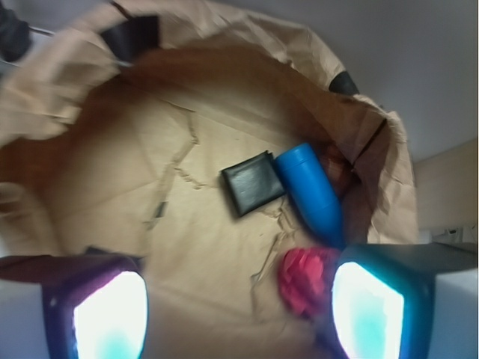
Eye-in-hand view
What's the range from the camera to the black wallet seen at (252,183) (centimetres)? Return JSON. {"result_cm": 24.3}
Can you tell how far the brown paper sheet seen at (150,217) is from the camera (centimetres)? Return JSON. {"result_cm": 23.8}
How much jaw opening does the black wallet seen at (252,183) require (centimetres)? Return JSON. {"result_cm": 5.5}
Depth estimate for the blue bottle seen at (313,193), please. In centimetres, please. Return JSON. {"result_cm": 23.5}
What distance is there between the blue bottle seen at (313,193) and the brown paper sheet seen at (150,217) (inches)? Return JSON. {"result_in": 6.2}
